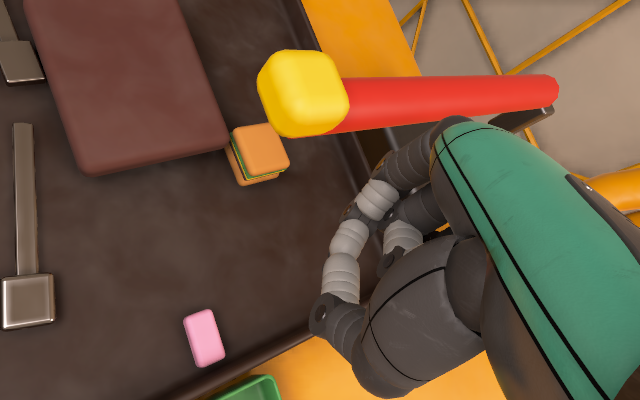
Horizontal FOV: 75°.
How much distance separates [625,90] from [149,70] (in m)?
1.221

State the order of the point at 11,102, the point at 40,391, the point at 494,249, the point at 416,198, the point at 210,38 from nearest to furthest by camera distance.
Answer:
the point at 494,249, the point at 416,198, the point at 40,391, the point at 11,102, the point at 210,38

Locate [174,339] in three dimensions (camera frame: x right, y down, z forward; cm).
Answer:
(-11.0, 10.5, 31.6)

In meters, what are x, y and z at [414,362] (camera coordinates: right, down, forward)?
(0.024, 0.041, 0.106)

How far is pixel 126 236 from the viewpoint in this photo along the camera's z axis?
322 millimetres

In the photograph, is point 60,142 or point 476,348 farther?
point 60,142

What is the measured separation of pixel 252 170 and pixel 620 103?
3.814 feet

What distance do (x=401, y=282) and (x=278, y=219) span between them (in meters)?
0.301

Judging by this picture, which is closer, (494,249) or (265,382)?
(494,249)

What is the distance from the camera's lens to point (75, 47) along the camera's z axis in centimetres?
32.1

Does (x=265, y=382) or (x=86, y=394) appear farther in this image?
(x=265, y=382)

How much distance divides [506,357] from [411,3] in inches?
66.71

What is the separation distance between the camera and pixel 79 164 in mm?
304

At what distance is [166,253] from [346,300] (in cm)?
21.9

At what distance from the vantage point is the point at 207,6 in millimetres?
437

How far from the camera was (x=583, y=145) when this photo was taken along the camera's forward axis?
1201 millimetres

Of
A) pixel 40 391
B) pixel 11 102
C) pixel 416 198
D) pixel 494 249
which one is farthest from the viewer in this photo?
pixel 11 102

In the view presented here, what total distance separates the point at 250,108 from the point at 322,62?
0.207 m

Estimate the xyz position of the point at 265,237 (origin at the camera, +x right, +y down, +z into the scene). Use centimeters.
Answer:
(-5.0, 3.5, 38.5)

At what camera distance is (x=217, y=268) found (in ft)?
1.154

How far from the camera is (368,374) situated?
0.121 metres

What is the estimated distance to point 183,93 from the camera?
35.2cm

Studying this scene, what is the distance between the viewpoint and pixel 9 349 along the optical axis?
264 mm
